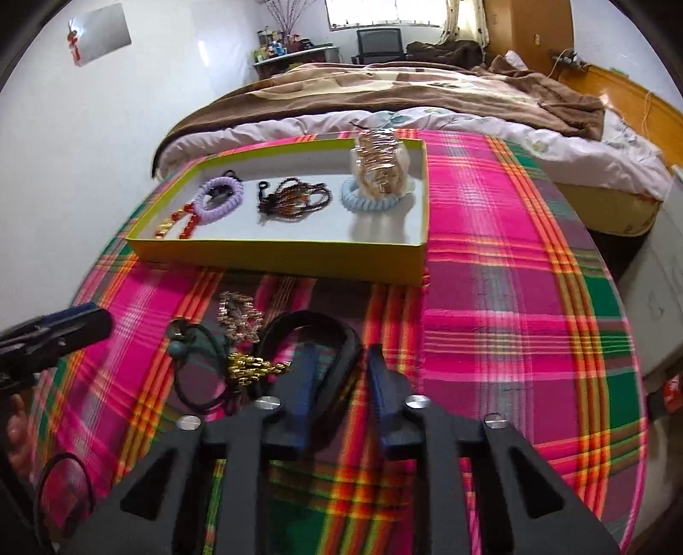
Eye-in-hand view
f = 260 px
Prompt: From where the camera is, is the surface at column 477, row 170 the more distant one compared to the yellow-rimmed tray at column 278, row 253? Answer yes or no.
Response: Yes

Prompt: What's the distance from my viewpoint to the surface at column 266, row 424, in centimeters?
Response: 6.9

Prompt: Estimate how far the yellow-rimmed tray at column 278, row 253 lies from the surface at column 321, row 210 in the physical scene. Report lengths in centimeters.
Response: 7.3

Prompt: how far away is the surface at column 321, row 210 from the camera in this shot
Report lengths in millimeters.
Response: 212

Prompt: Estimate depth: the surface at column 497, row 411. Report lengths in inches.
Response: 4.0

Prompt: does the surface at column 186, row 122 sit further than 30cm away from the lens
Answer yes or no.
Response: Yes

